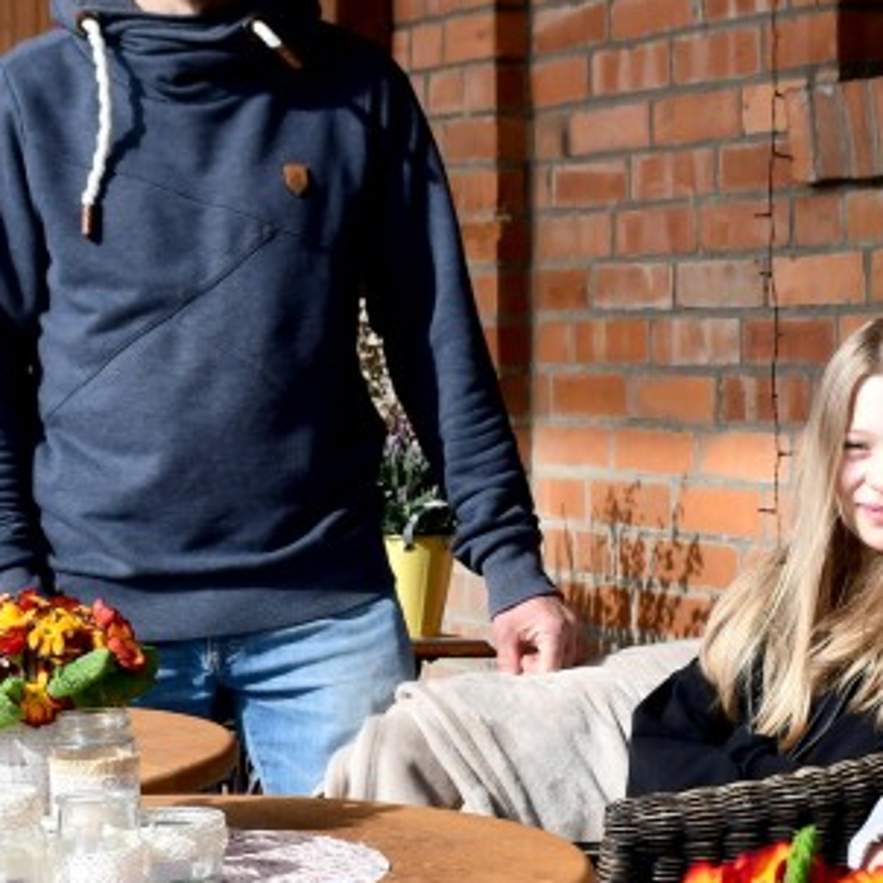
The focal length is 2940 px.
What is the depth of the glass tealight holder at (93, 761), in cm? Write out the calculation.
Edges: (130, 711), (130, 809)
Real span ~ 8.5 cm
Span in pixels = 809 - 711 = 98 px
Distance from the camera = focal length * real span / span in pixels = 2940 * 8.5 / 98 = 255.0 cm
